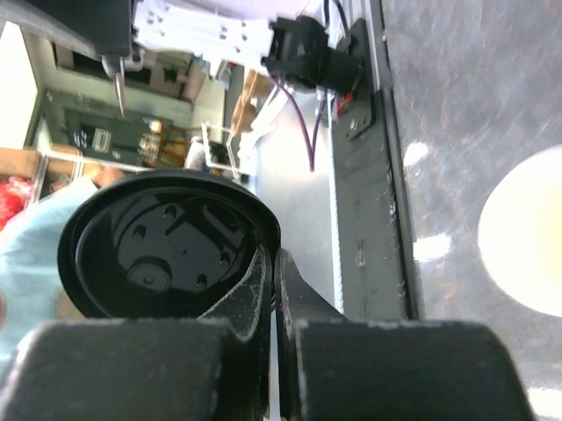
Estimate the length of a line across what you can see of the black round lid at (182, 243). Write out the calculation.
Real size: about 8.7 cm
Edge pixels: (60, 243), (279, 243)
Size in the image = 279 - 60 = 219 px
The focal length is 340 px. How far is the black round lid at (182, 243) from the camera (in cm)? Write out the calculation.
Depth = focal length * real size / size in the image = 340 * 8.7 / 219 = 13.5 cm
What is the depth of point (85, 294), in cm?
14.2
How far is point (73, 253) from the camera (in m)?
0.132
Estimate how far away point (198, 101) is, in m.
5.084
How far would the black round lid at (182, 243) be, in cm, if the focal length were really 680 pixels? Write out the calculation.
Depth = focal length * real size / size in the image = 680 * 8.7 / 219 = 27.0 cm
